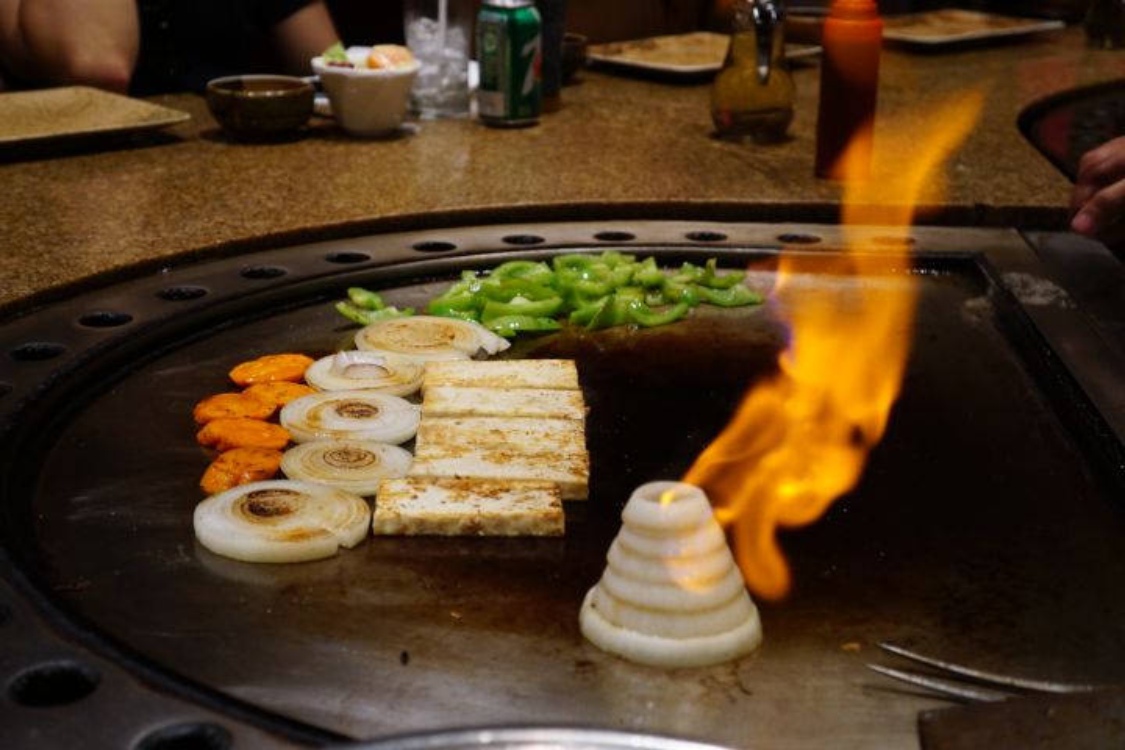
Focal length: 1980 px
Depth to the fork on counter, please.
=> 931 mm
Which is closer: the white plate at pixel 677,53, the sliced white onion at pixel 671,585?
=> The sliced white onion
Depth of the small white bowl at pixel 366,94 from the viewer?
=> 1766 mm
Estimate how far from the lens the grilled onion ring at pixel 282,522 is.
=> 1030 mm
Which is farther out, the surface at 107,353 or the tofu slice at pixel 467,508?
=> The surface at 107,353
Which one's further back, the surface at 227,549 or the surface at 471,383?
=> The surface at 471,383
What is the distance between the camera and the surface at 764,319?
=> 1383 mm
